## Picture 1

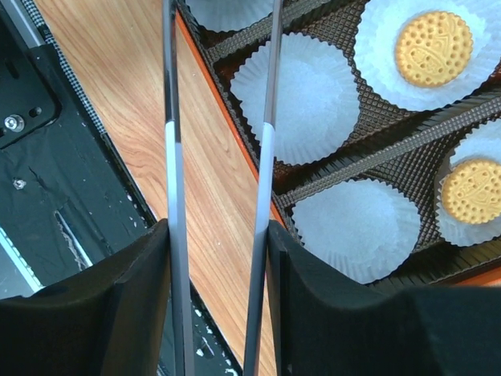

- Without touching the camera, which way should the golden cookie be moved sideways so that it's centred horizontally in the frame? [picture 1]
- Left.
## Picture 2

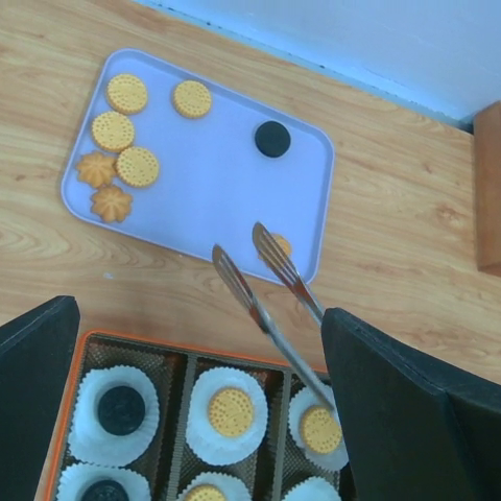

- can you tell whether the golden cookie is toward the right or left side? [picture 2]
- Left.
